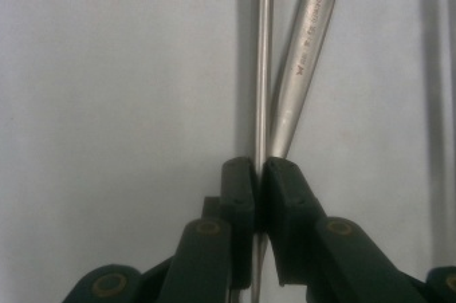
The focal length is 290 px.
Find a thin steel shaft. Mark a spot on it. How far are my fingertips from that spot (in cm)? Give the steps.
Where the fingertips would meet: pixel (254, 178), depth ≈ 11.2 cm
Thin steel shaft: pixel (298, 52), depth ≈ 11.2 cm
Ahead = object depth − fingertip depth = 11.2 − 11.2 = 0.0 cm
Right of the fingertips ≈ 1.7 cm
Down from the fingertips ≈ -4.8 cm
Total distance = √(ahead² + right² + down²) = √(0.0² + 1.7² + (-4.8)²) = 5.1 cm
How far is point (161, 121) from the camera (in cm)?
11.2
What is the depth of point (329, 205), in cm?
12.1
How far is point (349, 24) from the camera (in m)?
0.114
